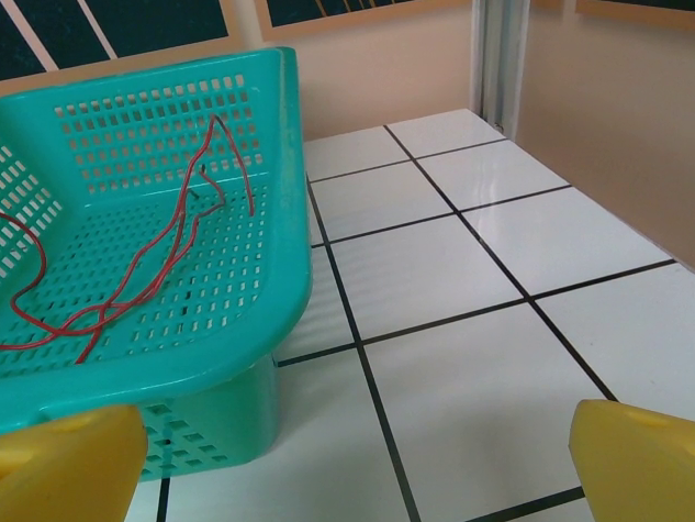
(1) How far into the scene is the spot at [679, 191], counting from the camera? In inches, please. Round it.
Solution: 12in
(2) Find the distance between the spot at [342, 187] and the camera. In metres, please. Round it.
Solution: 0.38m
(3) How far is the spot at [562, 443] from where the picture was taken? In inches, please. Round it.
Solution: 7in
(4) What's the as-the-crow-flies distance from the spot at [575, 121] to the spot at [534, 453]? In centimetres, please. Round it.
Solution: 33cm
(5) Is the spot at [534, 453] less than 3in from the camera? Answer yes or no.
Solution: no
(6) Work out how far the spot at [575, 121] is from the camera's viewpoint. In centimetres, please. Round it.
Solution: 40cm
